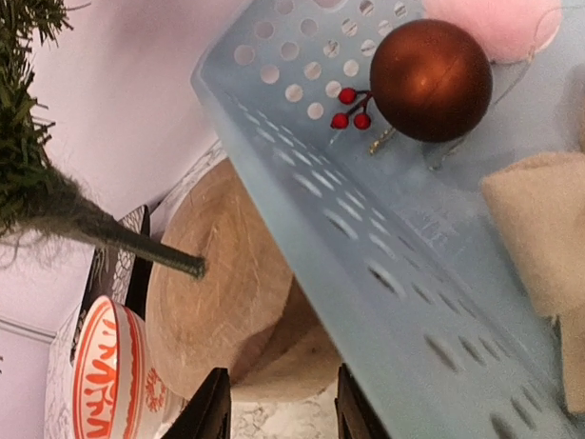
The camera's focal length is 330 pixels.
> I want to know how far the point at 131,238 is from the camera. (Unit: inches) A rough figure will do.
~5 in
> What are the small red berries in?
The light blue basket
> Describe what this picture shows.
A light blue basket with holes in its sides holds a shiny brown ball, red berries, a pink fluffy thing and a beige cloth, next to a round brown object, a red and white patterned item and something green and bristly.
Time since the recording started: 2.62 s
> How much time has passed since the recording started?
2.62 seconds have passed since the recording started.
> Give me the range from the camera to the ball at 429,81. (Unit: inches) A rough figure will do.
~4 in
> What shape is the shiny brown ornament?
Round, like a ball
